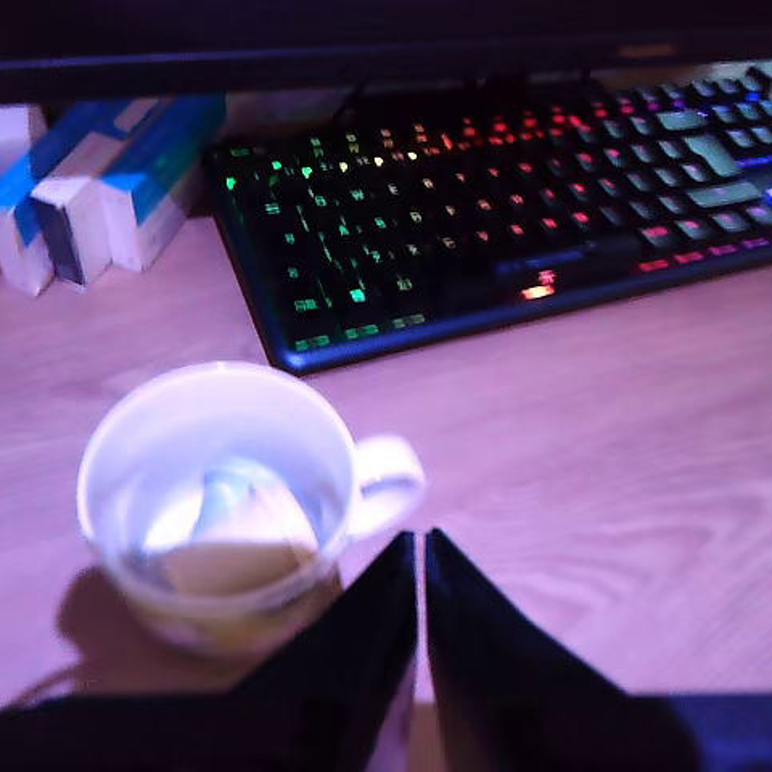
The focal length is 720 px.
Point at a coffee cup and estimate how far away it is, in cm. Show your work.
Pixel: (129, 443)
Endpoints: (126, 595), (325, 398)
Apparent span = sqrt((325 - 126)**2 + (595 - 398)**2) = 280 px
Physical span ~ 8.2 cm
Distance = focal length * physical span / apparent span = 720 * 8.2 / 280 = 21.1 cm
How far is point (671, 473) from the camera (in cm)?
33.8
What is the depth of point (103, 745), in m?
0.056
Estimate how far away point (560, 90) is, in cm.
42.4
